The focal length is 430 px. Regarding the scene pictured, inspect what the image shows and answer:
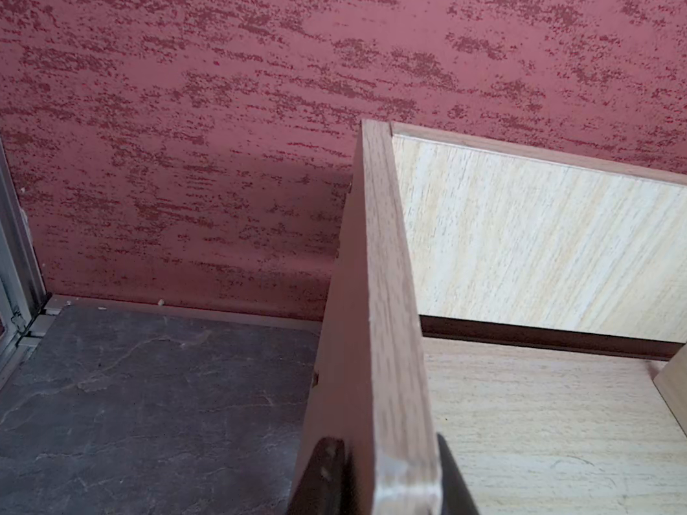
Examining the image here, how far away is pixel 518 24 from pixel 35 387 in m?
0.55

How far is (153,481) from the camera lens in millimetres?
414

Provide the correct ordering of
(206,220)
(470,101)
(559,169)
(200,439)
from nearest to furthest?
(559,169)
(470,101)
(200,439)
(206,220)

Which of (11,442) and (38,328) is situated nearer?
(11,442)

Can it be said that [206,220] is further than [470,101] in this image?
Yes

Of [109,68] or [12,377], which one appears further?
[12,377]

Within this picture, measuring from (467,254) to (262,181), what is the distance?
0.31m

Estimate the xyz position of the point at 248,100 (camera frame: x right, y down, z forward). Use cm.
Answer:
(-8.6, -13.8, 40.3)

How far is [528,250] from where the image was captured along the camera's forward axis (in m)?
0.18

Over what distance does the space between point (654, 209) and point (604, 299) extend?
1.93 inches

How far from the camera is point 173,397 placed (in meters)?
0.47

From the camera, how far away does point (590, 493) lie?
191 mm

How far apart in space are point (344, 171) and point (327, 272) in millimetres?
136

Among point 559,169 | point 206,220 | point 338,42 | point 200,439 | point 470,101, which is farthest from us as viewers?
point 206,220

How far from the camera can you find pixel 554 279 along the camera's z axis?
0.641 ft

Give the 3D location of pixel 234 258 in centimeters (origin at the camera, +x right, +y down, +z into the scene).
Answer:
(-12.6, -0.2, 52.9)

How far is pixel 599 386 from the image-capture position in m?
0.23

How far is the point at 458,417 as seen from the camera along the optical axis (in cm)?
20.8

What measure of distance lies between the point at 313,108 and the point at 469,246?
0.27 meters

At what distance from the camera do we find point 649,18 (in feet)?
1.13

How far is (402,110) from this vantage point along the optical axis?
40.5 cm

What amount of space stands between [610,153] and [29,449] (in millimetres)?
606

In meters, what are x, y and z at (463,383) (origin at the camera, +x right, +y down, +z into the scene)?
(0.061, 0.058, 0.221)
